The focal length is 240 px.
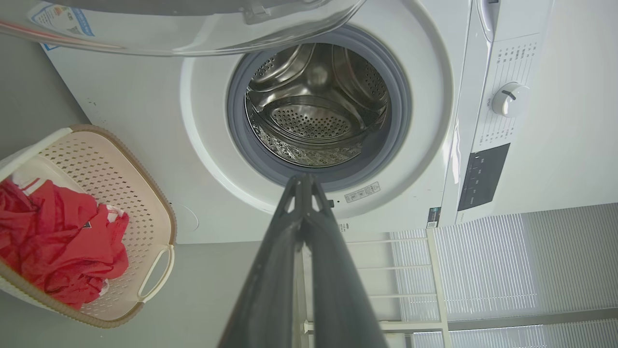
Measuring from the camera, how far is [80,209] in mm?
411

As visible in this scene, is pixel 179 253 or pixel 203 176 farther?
pixel 179 253

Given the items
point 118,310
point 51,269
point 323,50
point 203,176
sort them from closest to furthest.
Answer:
point 51,269
point 118,310
point 203,176
point 323,50

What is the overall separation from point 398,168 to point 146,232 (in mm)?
560

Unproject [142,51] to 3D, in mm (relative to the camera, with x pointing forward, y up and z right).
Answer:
(389, 197, -275)

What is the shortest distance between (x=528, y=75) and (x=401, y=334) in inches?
77.09

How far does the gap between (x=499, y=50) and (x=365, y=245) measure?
5.939ft

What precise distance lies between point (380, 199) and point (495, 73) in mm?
315

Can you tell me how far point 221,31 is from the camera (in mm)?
379

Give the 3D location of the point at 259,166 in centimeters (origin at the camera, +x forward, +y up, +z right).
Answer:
(52.6, 0.5, -10.5)

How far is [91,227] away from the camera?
406mm

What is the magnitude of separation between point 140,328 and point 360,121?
86.2 cm

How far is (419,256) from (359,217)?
1.56m

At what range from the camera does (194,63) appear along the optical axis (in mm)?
412

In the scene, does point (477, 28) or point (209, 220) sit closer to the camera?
point (477, 28)

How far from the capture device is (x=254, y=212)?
581 millimetres

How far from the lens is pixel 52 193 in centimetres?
37.6

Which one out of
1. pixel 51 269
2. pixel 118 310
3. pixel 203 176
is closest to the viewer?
pixel 51 269

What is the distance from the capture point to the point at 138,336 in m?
0.56

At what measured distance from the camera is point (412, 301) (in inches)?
69.49

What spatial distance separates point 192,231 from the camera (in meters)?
0.64

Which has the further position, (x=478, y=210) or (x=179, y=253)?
(x=179, y=253)

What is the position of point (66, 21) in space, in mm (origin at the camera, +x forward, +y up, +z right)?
(367, 245, -397)
